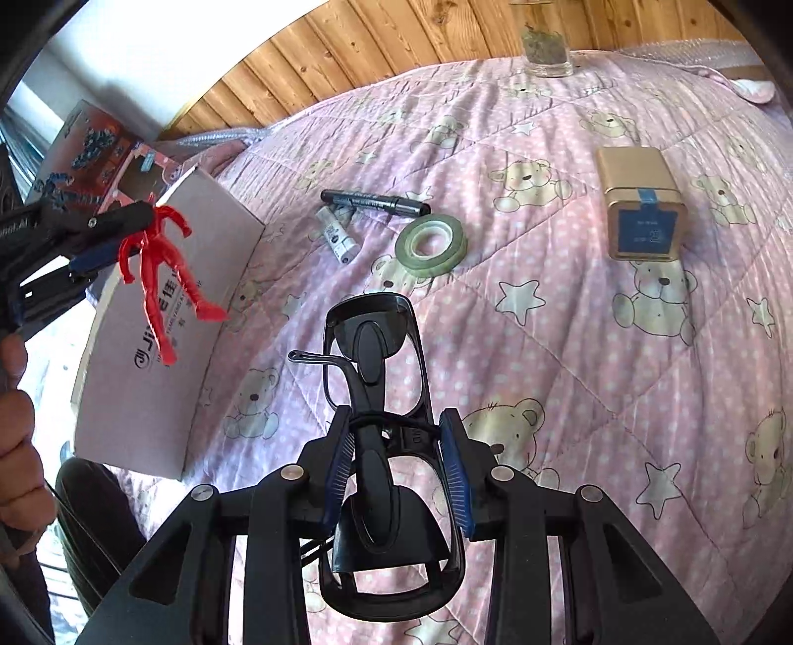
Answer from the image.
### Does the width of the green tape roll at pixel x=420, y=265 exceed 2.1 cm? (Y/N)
Y.

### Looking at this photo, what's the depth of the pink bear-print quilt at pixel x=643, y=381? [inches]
I'd say 4.4 in.

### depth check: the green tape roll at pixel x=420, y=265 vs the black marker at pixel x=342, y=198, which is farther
The black marker is the more distant one.

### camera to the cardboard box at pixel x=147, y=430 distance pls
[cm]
Maybe 20.0 cm.

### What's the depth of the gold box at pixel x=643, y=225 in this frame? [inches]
It's about 4.4 in away.

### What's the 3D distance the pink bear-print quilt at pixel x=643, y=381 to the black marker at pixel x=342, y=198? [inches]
About 10.6 in, straight-line.

